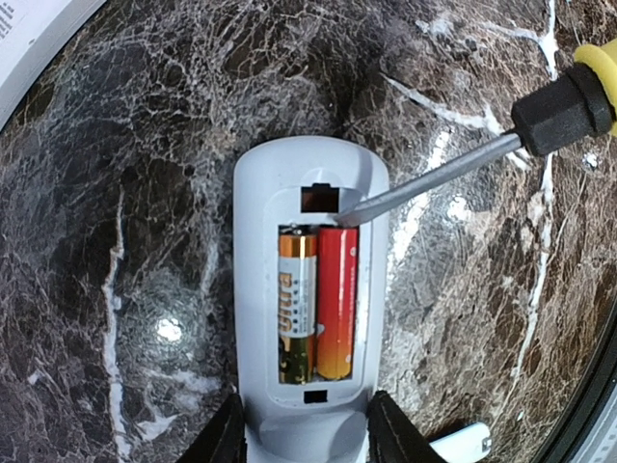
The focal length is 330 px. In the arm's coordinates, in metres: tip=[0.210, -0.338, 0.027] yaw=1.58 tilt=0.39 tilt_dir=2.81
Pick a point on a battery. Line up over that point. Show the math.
Battery: at (296, 240)
Going straight down, the gripper lands at: (308, 408)
Offset right in the image ≈ -0.004 m
Offset up in the image ≈ 0.053 m
Image right, in the arm's axes = (cos(yaw), sin(yaw)) = (cos(1.58), sin(1.58)) = (-0.009, 1.000)
Image up, in the arm's axes = (-sin(yaw), cos(yaw)) = (-1.000, -0.009)
Move = offset right × image right + offset up × image up = -0.004 × (-0.009, 1.000) + 0.053 × (-1.000, -0.009) = (-0.053, -0.004) m
New position = tip + move = (0.210, -0.338) + (-0.053, -0.004) = (0.157, -0.342) m
Length of the move = √((-0.053)² + (-0.004)²) = 0.053 m
Lined up already (within 0.02 m)? 0.053 ≥ 0.02, so no
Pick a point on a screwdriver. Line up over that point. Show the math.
Screwdriver: at (573, 108)
Going straight down, the gripper lands at: (308, 408)
Offset right in the image ≈ 0.041 m
Offset up in the image ≈ 0.078 m
Image right, in the arm's axes = (cos(yaw), sin(yaw)) = (cos(1.58), sin(1.58)) = (-0.009, 1.000)
Image up, in the arm's axes = (-sin(yaw), cos(yaw)) = (-1.000, -0.009)
Move = offset right × image right + offset up × image up = 0.041 × (-0.009, 1.000) + 0.078 × (-1.000, -0.009) = (-0.078, 0.040) m
New position = tip + move = (0.210, -0.338) + (-0.078, 0.040) = (0.132, -0.298) m
Length of the move = √((-0.078)² + 0.040²) = 0.088 m
Lined up already (within 0.02 m)? 0.088 ≥ 0.02, so no
